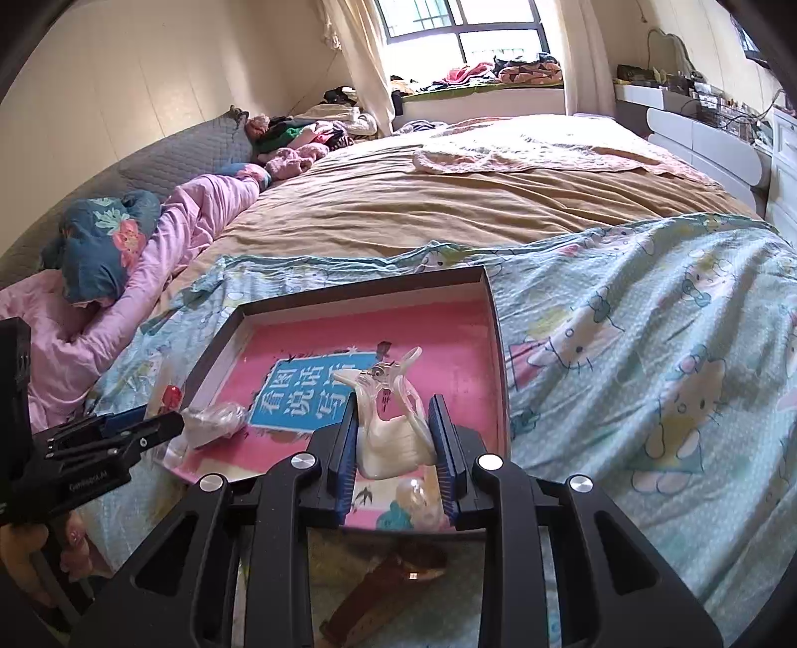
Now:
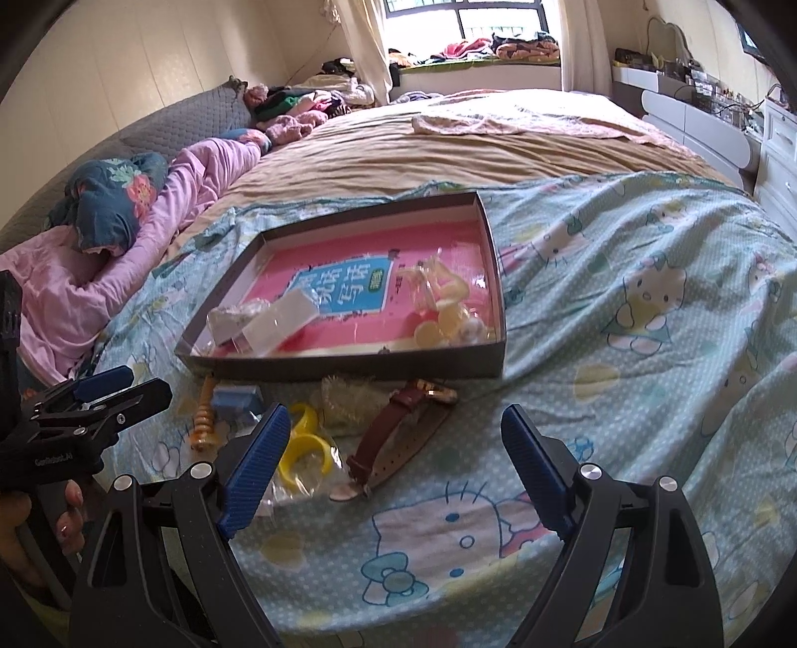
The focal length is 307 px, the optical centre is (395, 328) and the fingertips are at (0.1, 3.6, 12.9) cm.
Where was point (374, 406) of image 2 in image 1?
[352, 569]
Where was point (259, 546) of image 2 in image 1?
out of view
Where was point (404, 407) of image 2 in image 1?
[380, 591]
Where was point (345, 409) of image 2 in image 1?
[323, 562]
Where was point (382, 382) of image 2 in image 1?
[362, 537]
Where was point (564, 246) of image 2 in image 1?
[589, 342]
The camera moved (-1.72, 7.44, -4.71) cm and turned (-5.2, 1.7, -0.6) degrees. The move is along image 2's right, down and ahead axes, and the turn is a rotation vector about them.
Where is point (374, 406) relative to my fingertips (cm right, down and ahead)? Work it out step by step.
Match in image 1: (352, 569)
Lens distortion: too large to triangulate
Depth ≈ 18.7 cm
Right of the camera ≈ -1.3 cm
Down from the camera ≈ 4.9 cm
Offset = (right, down, depth) - fingertips = (-1.3, 4.9, 18.7) - (0.1, 3.6, 12.9) = (-1.4, 1.3, 5.8) cm
Between the fingers? no
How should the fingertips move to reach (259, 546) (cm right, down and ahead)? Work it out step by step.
Match in image 1: out of view, so can't triangulate
Depth ≈ 14.7 cm
Right of the camera ≈ -8.9 cm
Down from the camera ≈ 14.2 cm
Offset = (right, down, depth) - fingertips = (-8.9, 14.2, 14.7) - (0.1, 3.6, 12.9) = (-9.0, 10.6, 1.8) cm
Between the fingers? no
